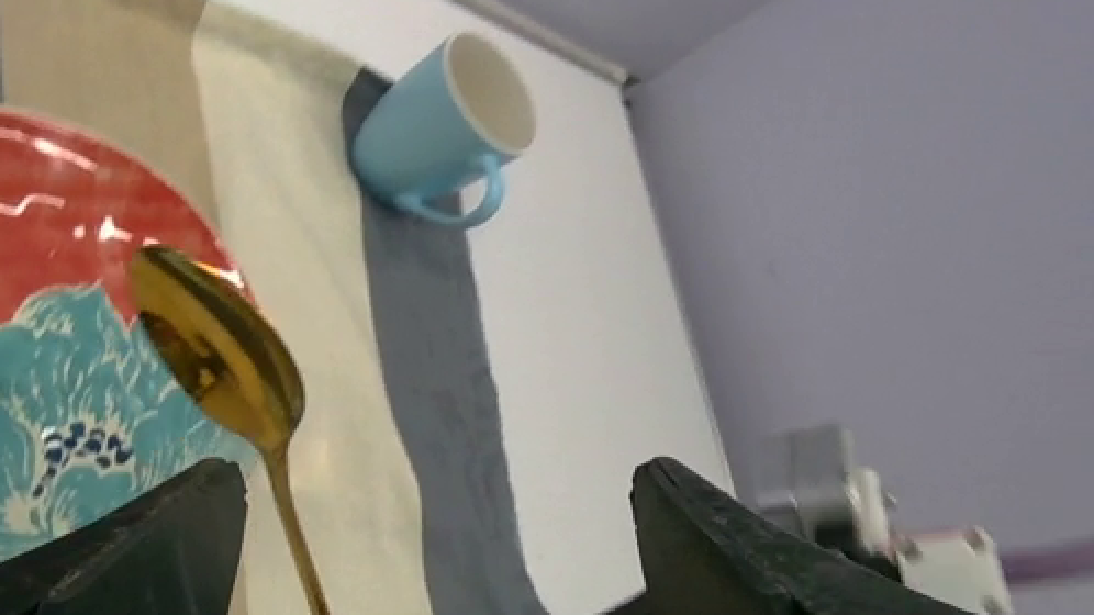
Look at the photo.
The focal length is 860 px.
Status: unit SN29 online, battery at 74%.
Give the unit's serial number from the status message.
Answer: The unit's serial number is SN29.
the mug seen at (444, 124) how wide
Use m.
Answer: 0.115
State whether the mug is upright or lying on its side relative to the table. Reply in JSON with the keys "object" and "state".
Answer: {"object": "mug", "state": "upright"}
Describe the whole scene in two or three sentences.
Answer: A tilted view from a gripper shows a white surface partly covered by a cloth with tan, cream and grey bands. A glossy red plate with a teal flower sits at the left with a gold-coloured spoon over its edge, and a light blue mug stands farther back. A plain, pale purple-grey surface fills the right side, with some blurry grey and white equipment near the bottom right.
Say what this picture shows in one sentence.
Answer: A gripper's dark fingers frame a white table holding a light blue mug, a gold spoon and a red and teal floral plate on a striped cloth.
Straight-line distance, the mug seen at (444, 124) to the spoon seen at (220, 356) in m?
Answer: 0.310
